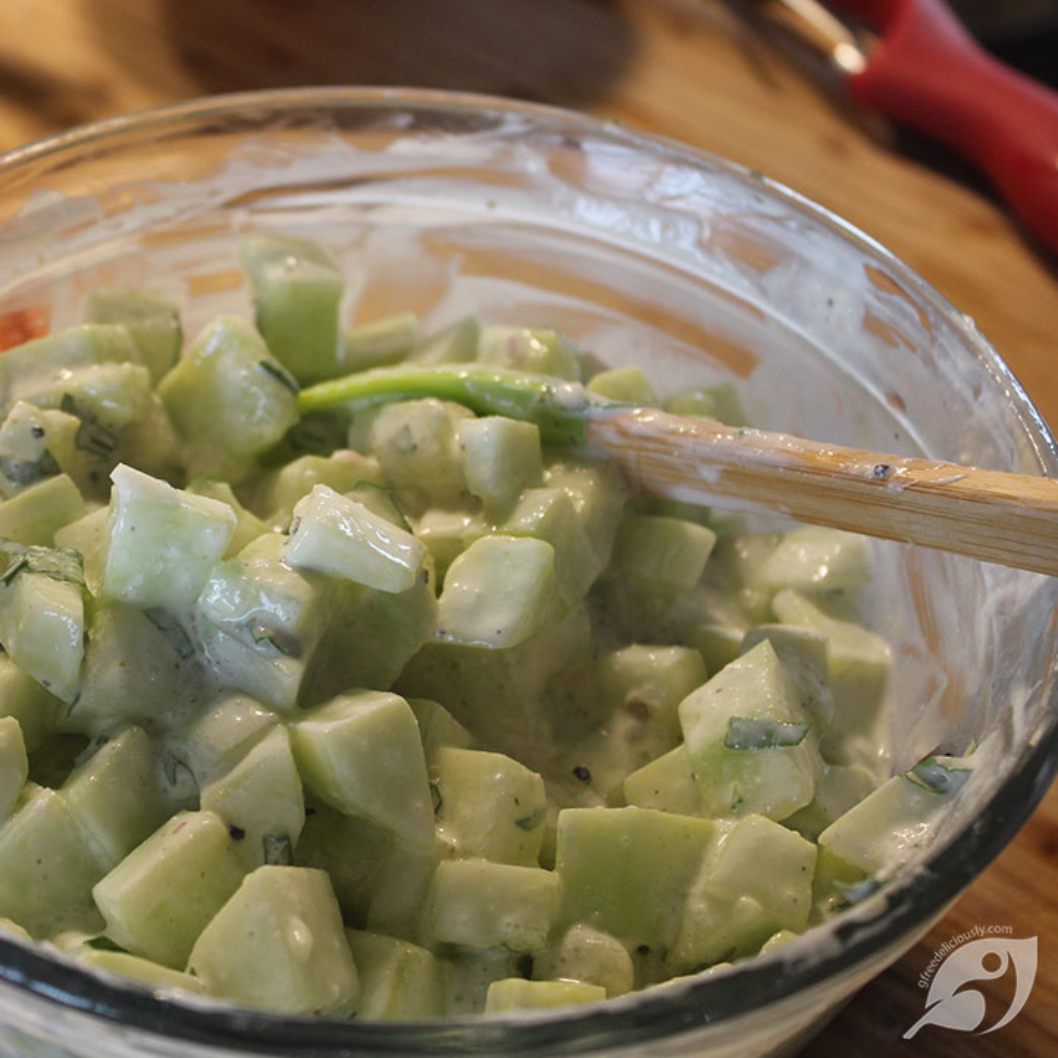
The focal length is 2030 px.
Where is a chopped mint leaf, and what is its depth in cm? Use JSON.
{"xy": [763, 733], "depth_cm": 24.5}
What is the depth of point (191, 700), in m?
0.244
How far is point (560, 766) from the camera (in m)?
0.261
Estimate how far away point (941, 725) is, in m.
0.262
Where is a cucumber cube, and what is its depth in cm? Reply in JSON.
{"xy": [751, 739], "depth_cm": 24.4}
